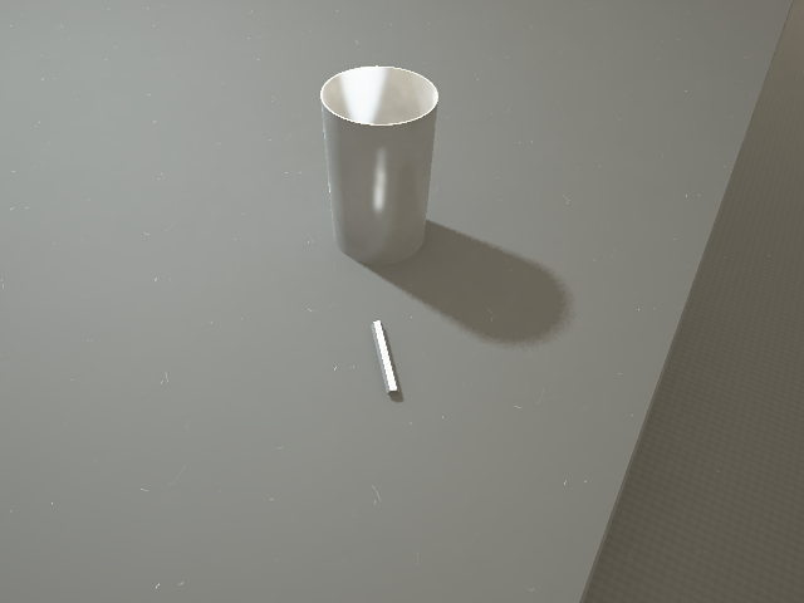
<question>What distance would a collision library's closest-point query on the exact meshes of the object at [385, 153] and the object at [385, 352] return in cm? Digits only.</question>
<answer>6.7</answer>
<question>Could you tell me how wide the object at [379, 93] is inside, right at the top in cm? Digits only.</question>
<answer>8.0</answer>
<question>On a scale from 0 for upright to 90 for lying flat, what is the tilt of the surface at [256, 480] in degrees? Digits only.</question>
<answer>90</answer>
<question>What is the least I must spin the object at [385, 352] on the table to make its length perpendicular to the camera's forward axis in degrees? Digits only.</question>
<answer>78</answer>
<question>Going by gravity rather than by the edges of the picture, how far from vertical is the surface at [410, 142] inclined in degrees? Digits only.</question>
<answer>1</answer>
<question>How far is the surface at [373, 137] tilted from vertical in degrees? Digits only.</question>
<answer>1</answer>
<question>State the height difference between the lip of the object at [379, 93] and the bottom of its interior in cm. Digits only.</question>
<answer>12.6</answer>
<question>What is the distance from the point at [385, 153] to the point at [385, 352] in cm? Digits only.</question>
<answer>13.6</answer>
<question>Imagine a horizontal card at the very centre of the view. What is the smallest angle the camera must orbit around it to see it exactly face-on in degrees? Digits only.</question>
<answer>43</answer>
